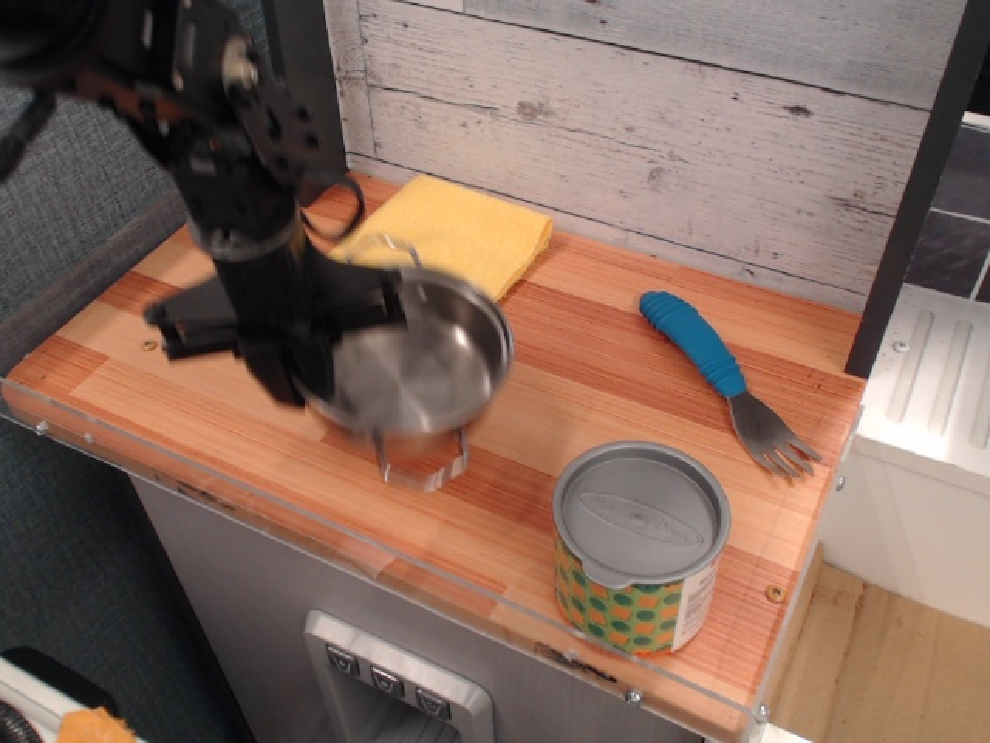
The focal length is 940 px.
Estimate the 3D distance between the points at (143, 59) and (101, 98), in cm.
2.4
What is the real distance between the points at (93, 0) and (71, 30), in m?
0.009
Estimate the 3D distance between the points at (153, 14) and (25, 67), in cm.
5.2
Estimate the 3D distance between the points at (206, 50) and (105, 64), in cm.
4.0
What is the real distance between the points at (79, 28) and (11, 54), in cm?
1.6
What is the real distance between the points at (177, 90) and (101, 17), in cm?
4.7
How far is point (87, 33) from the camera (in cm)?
21.3
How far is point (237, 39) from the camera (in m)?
0.288
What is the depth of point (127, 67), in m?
0.246
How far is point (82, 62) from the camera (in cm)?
22.8
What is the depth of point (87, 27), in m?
0.212
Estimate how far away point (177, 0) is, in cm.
25.5
